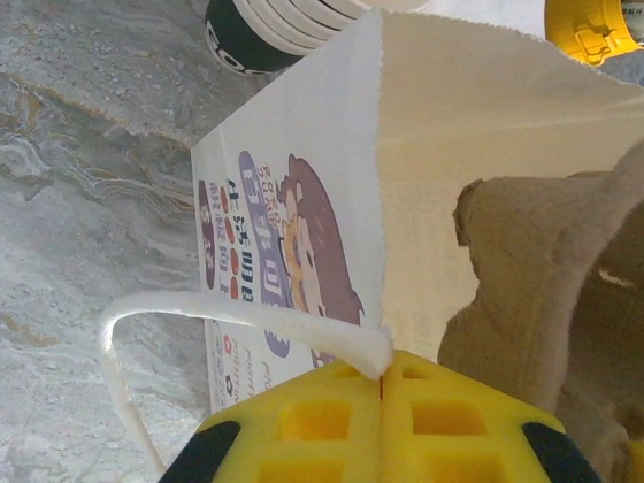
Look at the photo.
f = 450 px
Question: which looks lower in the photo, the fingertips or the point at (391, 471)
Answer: the point at (391, 471)

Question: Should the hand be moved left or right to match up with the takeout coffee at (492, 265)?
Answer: right

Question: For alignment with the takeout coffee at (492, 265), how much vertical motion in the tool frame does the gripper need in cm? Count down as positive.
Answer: -0.8

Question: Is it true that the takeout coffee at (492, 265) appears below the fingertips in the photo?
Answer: no

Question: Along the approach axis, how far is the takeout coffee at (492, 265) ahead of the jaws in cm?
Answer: 3.0

